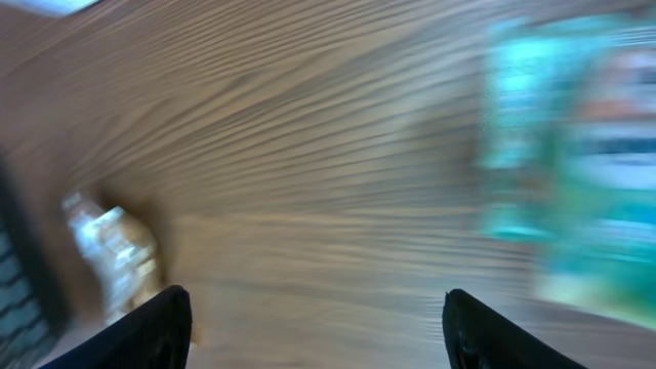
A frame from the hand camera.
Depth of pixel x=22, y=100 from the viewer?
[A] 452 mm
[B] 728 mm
[A] 452 mm
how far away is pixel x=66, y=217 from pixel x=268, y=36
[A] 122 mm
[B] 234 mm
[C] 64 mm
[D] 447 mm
[D] 447 mm
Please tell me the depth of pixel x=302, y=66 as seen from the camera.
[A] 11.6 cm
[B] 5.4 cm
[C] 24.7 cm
[C] 24.7 cm
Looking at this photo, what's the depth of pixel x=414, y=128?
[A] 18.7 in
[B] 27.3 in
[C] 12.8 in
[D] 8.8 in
[D] 8.8 in
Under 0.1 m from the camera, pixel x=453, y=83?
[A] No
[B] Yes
[A] No
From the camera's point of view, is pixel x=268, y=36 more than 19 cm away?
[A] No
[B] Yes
[B] Yes
